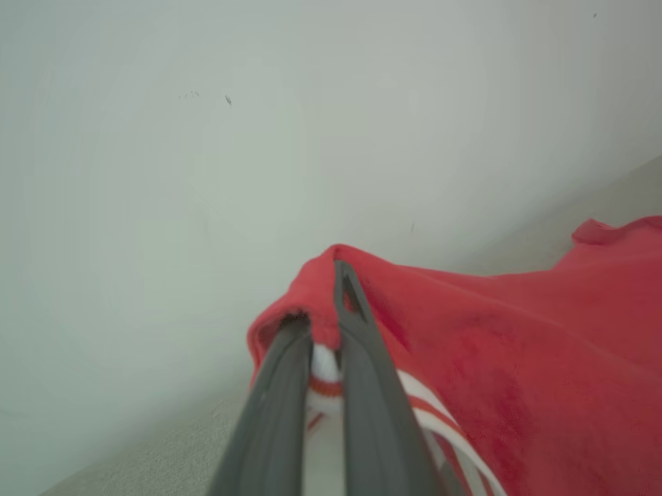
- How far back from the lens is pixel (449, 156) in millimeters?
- About 504mm.
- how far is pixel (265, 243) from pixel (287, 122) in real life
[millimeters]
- About 153mm.
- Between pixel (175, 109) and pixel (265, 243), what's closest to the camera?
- Pixel (175, 109).
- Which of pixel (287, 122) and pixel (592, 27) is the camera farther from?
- Pixel (592, 27).
